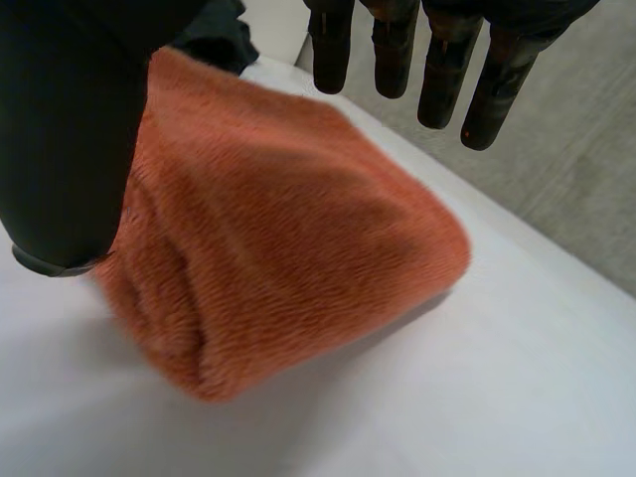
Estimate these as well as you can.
Comparing the surface at [486, 197] and the surface at [144, 420], the more distant object is the surface at [486, 197].
The estimated depth of the surface at [594, 34] from the camera is 52.8 cm.
The offset in depth of the surface at [385, 378] relative to the surface at [29, 338] is 5.2 cm.
